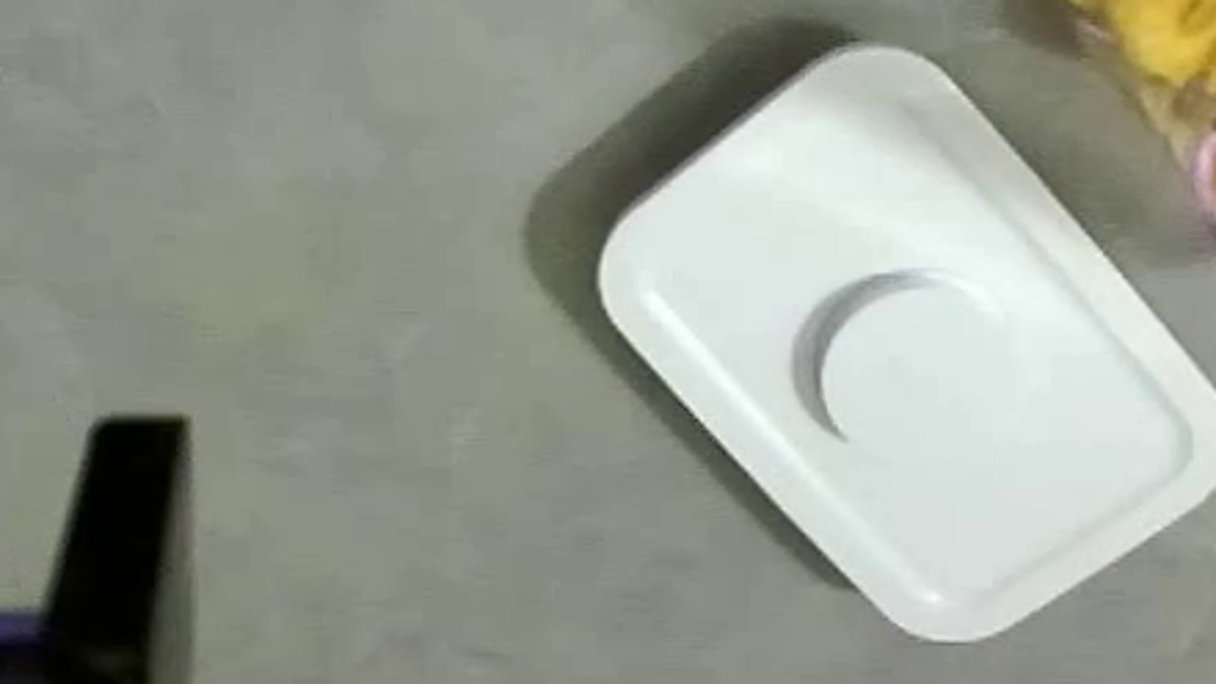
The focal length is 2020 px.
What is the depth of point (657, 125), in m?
0.54
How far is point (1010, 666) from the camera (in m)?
0.60
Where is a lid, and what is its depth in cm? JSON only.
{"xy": [1013, 506], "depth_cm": 53.7}
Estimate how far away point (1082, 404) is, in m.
0.52
